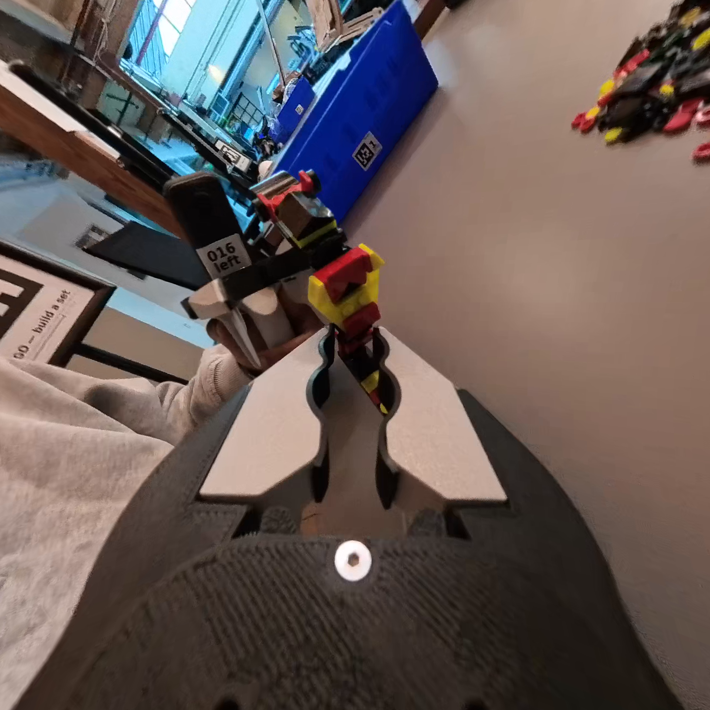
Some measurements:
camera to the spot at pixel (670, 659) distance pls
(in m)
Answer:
0.086 m or so.
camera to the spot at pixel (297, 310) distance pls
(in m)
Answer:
0.255 m or so.
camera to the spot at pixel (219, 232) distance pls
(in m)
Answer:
0.254 m or so.
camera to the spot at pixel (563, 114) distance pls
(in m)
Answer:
0.215 m or so.
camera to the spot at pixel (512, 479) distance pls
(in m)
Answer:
0.067 m or so.
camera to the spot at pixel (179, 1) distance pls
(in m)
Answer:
4.271 m or so.
